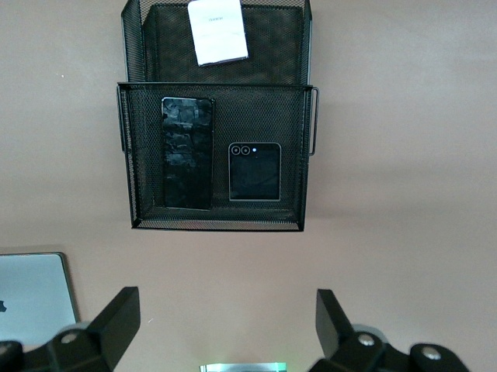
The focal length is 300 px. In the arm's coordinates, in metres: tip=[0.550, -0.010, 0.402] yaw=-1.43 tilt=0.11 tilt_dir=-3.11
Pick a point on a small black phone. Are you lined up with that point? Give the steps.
Small black phone: pixel (254, 172)
Going straight down, the gripper lands at: (243, 186)
Offset right in the image ≈ 0.016 m
Offset up in the image ≈ 0.020 m
Image right, in the arm's axes = (cos(yaw), sin(yaw)) = (cos(-1.43), sin(-1.43)) = (0.140, -0.990)
Image up, in the arm's axes = (-sin(yaw), cos(yaw)) = (0.990, 0.140)
Move = offset right · image right + offset up · image up = 0.016 · (0.140, -0.990) + 0.020 · (0.990, 0.140) = (0.022, -0.013) m
Target = tip + move = (0.550, -0.010) + (0.022, -0.013) = (0.572, -0.023) m
Distance to move = √(0.022² + (-0.013)²) = 0.026 m
Lined up (within 0.02 m)? 0.026 ≥ 0.02, so no
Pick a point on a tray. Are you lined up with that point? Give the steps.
Tray: pixel (218, 224)
Going straight down, the gripper lands at: (243, 186)
Offset right in the image ≈ -0.036 m
Offset up in the image ≈ -0.056 m
Image right, in the arm's axes = (cos(yaw), sin(yaw)) = (cos(-1.43), sin(-1.43)) = (0.140, -0.990)
Image up, in the arm's axes = (-sin(yaw), cos(yaw)) = (0.990, 0.140)
Move = offset right · image right + offset up · image up = -0.036 · (0.140, -0.990) + (-0.056) · (0.990, 0.140) = (-0.060, 0.028) m
Target = tip + move = (0.550, -0.010) + (-0.060, 0.028) = (0.490, 0.018) m
Distance to move = √((-0.060)² + 0.028²) = 0.066 m
Lined up (within 0.02 m)? 0.066 ≥ 0.02, so no
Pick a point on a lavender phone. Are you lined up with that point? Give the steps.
Lavender phone: pixel (218, 32)
Going straight down, the gripper lands at: (243, 186)
Offset right in the image ≈ -0.033 m
Offset up in the image ≈ 0.214 m
Image right, in the arm's axes = (cos(yaw), sin(yaw)) = (cos(-1.43), sin(-1.43)) = (0.140, -0.990)
Image up, in the arm's axes = (-sin(yaw), cos(yaw)) = (0.990, 0.140)
Move = offset right · image right + offset up · image up = -0.033 · (0.140, -0.990) + 0.214 · (0.990, 0.140) = (0.207, 0.063) m
Target = tip + move = (0.550, -0.010) + (0.207, 0.063) = (0.757, 0.053) m
Distance to move = √(0.207² + 0.063²) = 0.216 m
Lined up (within 0.02 m)? 0.216 ≥ 0.02, so no
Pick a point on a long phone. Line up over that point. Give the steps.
Long phone: pixel (187, 152)
Going straight down, the gripper lands at: (243, 186)
Offset right in the image ≈ -0.076 m
Offset up in the image ≈ 0.049 m
Image right, in the arm's axes = (cos(yaw), sin(yaw)) = (cos(-1.43), sin(-1.43)) = (0.140, -0.990)
Image up, in the arm's axes = (-sin(yaw), cos(yaw)) = (0.990, 0.140)
Move = offset right · image right + offset up · image up = -0.076 · (0.140, -0.990) + 0.049 · (0.990, 0.140) = (0.038, 0.082) m
Target = tip + move = (0.550, -0.010) + (0.038, 0.082) = (0.588, 0.072) m
Distance to move = √(0.038² + 0.082²) = 0.090 m
Lined up already (within 0.02 m)? 0.090 ≥ 0.02, so no
